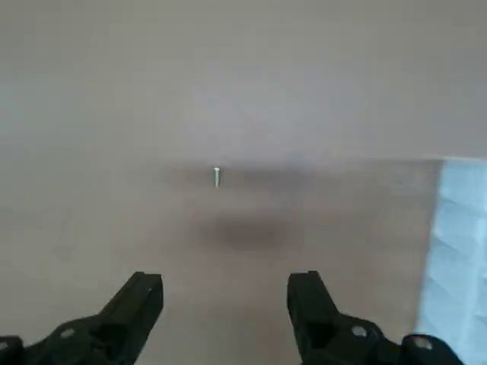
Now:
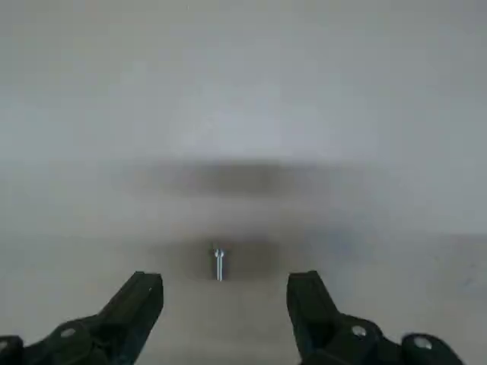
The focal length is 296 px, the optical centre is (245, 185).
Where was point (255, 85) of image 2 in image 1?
[240, 58]
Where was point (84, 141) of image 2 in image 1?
[128, 94]
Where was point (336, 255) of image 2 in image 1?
[293, 171]
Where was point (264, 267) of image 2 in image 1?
[245, 179]
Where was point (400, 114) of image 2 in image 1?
[335, 78]
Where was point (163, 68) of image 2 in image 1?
[181, 46]
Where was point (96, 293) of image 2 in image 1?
[134, 197]
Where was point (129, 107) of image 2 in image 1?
[159, 72]
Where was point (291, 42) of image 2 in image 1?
[264, 29]
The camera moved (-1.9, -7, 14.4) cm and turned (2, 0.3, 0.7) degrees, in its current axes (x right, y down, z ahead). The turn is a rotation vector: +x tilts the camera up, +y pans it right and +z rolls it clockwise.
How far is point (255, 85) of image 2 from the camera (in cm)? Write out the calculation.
Same point in image 1: (240, 58)
Lens distortion: small
With the camera's turn undone = (240, 58) rotated by (-2, -0.3, -0.7) degrees = (237, 70)
Parallax in x = 237 - 255 = -18 px
Pixels from centre = 237 - 245 = -8 px
Depth = (focal length * move right - pixels from centre * move ahead) / parallax = (296 * (-1.9) - (-8) * 14.4) / (-18) = (-562.4 - (-115.2)) / (-18) = -447.2 / (-18) = 24.8 cm
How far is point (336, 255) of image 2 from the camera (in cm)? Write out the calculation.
Same point in image 1: (293, 171)
Lens distortion: small
With the camera's turn undone = (293, 171) rotated by (-2, -0.3, -0.7) degrees = (291, 181)
Parallax in y = 181 - 255 = -74 px
Pixels from centre = 181 - 185 = -4 px
Depth = (focal length * move down - pixels from centre * move ahead) / parallax = (296 * (-7) - (-4) * 14.4) / (-74) = (-2072 - (-57.6)) / (-74) = -2014.4 / (-74) = 27.2 cm
